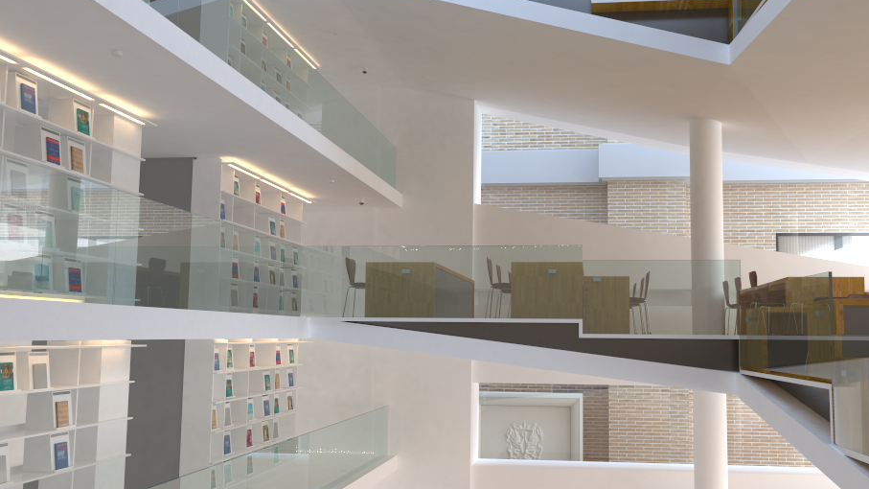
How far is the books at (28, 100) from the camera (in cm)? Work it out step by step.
Opposite edges: (27, 84), (29, 112)
True span ≈ 20.7 cm
Span in pixels = √((29 − 27)² + (112 − 84)²) = 28 px
Focal length ≈ 850 px
Distance = focal length × true span / span in pixels = 850 × 20.7 / 28 = 628.4 cm
